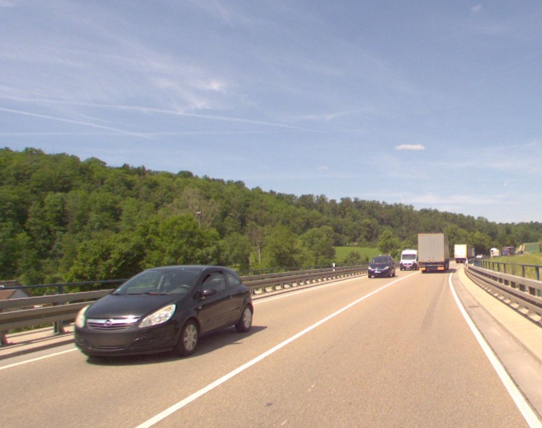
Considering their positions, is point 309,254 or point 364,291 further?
point 309,254

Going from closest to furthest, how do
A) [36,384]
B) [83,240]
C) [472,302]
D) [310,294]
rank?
[36,384] → [472,302] → [310,294] → [83,240]

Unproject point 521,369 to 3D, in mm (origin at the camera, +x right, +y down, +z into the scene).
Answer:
(3196, 1997, 5468)

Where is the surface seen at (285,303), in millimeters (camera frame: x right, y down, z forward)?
(584, 3016, 16609)

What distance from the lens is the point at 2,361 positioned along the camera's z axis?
29.0 ft

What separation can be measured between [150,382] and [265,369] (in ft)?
4.53

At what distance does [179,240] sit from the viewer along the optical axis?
55.7 metres

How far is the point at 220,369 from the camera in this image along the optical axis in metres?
6.89

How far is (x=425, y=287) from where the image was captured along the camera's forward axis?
2246 centimetres

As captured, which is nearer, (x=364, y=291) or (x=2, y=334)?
(x=2, y=334)

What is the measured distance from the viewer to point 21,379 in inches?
286

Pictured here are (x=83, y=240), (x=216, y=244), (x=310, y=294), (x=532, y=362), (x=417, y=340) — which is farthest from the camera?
(x=83, y=240)

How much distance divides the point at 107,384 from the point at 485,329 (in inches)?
256

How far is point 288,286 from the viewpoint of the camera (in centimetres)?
2577

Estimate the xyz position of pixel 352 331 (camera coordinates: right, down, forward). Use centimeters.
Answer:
(164, 236, 956)

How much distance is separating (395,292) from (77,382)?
15.3 metres

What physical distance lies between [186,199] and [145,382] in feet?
242

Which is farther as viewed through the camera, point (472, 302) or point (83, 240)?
point (83, 240)

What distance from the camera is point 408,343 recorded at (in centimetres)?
788

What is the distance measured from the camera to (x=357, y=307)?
47.4 feet

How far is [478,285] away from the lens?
2044 centimetres

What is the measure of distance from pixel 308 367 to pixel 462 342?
9.48ft

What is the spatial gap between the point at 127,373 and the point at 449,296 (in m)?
12.9
